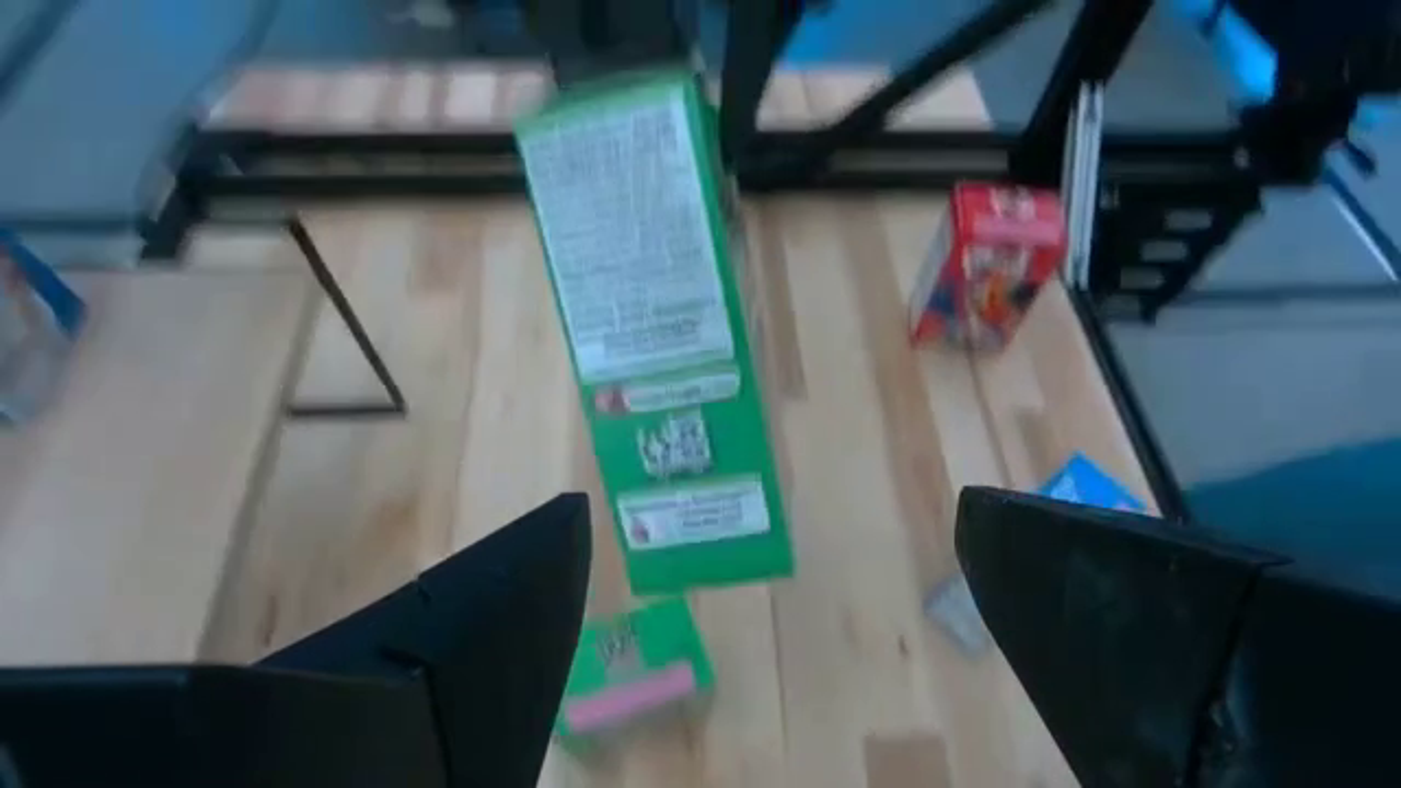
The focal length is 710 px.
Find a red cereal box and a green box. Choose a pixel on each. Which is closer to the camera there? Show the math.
Red cereal box: at (999, 239), depth ≈ 46.0 cm
Green box: at (616, 143), depth ≈ 15.2 cm
Comparison: 15.2 < 46.0
Closer to the camera: green box
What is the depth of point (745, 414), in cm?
16.6
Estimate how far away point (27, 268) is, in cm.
32.0
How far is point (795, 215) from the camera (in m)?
0.63
